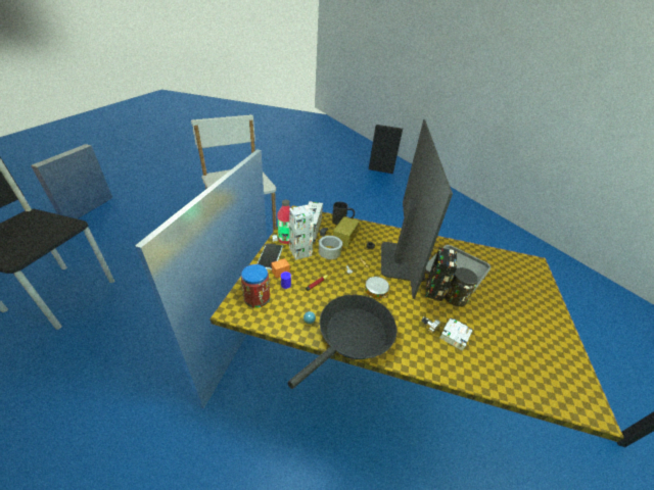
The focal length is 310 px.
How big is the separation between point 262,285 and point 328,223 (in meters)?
0.575

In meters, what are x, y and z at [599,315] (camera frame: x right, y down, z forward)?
(1.827, 0.476, 2.086)

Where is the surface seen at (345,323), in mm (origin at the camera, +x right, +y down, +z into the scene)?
(61, 254, 1010)

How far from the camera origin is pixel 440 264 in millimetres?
1028

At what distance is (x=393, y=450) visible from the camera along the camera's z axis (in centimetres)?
137.3

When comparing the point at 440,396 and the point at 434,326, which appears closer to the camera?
the point at 434,326

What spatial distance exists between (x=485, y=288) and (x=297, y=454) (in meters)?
1.049

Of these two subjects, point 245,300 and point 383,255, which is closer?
point 245,300

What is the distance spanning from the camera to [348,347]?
3.083ft

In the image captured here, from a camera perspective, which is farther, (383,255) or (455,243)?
(455,243)

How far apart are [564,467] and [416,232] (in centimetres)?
130.1

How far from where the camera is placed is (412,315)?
1058 millimetres

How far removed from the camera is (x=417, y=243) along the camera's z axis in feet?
3.327

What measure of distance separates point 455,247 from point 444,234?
1450mm

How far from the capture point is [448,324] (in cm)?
100.7

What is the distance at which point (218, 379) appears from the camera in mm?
1539

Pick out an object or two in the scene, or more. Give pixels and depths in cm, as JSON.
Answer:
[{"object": "can", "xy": [376, 288], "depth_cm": 109.9}, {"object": "box", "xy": [456, 334], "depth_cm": 97.7}, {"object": "jar", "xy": [255, 286], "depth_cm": 97.1}, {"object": "monitor", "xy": [419, 215], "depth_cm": 104.2}]

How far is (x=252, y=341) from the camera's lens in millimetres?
1755
